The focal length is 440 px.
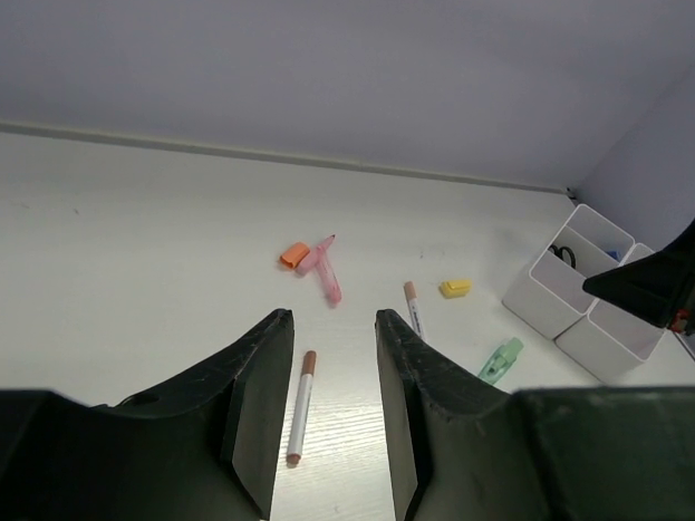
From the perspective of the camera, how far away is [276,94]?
65.6 centimetres

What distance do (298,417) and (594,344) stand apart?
1.376 feet

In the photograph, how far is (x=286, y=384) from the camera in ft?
0.433

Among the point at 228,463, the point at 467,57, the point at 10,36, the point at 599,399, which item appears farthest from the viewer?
the point at 467,57

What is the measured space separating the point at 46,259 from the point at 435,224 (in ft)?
1.764

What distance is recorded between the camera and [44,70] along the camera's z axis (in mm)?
556

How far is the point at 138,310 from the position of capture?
45.8cm

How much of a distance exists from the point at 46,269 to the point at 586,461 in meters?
0.538

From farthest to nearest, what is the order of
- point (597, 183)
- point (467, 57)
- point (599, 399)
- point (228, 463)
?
1. point (597, 183)
2. point (467, 57)
3. point (228, 463)
4. point (599, 399)

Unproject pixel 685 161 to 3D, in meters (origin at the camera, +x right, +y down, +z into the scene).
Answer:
(0.623, -0.183, 0.795)

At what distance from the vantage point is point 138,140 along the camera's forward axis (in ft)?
2.088

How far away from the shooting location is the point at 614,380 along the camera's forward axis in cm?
59.8

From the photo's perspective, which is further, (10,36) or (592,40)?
(592,40)

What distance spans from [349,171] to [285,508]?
0.521m

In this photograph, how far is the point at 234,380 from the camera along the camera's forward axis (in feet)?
0.275

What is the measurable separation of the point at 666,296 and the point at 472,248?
364 millimetres

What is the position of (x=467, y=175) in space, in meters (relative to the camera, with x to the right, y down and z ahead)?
(0.245, -0.172, 0.887)

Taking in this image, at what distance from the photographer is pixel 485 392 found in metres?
0.075

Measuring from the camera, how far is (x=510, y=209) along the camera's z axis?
32.78 inches

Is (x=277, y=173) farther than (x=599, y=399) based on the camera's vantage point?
Yes

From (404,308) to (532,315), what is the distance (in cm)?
19.7

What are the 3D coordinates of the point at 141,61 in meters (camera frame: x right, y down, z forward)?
(-0.272, -0.261, 0.575)

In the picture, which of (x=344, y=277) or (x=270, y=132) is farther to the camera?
(x=270, y=132)
